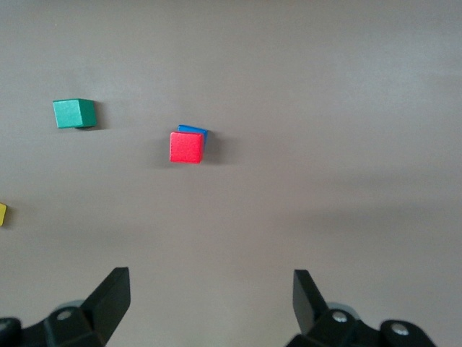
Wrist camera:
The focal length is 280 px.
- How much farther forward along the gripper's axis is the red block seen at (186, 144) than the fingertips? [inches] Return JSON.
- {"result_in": 11.9}
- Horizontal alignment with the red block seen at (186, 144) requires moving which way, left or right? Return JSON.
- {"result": "left"}
